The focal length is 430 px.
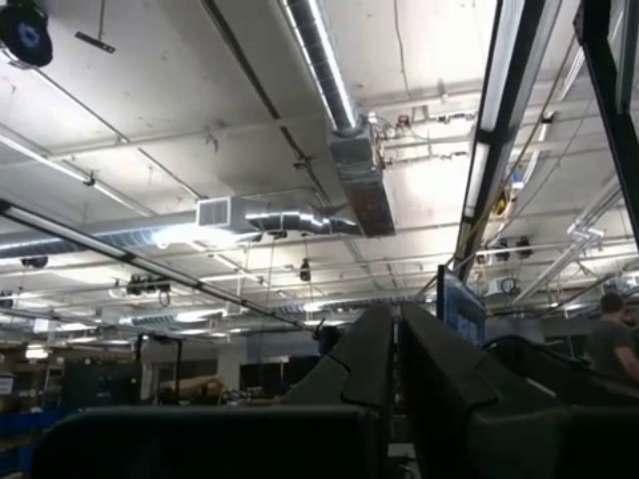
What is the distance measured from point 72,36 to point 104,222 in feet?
6.196

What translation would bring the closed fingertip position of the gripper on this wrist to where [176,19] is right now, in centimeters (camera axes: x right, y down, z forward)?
(-79.4, -122.1, 230.7)

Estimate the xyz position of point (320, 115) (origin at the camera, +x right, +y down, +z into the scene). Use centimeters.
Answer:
(1.1, -89.0, 310.1)

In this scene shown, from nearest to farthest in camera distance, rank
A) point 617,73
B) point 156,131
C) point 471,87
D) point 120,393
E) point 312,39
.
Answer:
point 617,73
point 312,39
point 471,87
point 156,131
point 120,393

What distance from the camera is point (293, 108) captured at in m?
3.046

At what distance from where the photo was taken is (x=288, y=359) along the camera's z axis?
565.9 cm

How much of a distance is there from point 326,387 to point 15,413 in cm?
655.2

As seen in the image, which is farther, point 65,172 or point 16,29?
point 65,172

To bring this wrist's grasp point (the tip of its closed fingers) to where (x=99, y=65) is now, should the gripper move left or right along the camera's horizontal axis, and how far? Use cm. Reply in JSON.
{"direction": "left", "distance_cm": 134.7}

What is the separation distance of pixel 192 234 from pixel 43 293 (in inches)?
128.21

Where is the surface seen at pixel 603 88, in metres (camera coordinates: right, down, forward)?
(0.524, -0.279, 0.749)

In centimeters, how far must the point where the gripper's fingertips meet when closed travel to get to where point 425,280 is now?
572.0

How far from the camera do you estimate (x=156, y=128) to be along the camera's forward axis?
3.239 meters

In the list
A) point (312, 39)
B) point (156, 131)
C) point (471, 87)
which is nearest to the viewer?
point (312, 39)

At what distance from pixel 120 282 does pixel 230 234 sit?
270.1 cm

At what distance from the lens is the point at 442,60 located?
100.97 inches

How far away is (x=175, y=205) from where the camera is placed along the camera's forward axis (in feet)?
13.961

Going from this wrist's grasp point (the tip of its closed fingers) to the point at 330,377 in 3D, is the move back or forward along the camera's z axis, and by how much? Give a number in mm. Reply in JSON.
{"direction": "back", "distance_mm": 42}

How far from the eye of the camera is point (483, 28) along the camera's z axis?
234.3 cm

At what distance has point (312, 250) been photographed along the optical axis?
532.4 cm

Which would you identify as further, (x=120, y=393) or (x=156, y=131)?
(x=120, y=393)

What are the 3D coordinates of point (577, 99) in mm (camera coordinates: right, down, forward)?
(1708, -933, 2714)

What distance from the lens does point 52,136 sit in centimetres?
331.6

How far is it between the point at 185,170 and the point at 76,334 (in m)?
3.370

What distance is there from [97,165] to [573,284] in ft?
17.528

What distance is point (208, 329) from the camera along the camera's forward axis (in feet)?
19.000

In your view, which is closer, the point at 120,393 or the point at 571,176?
the point at 571,176
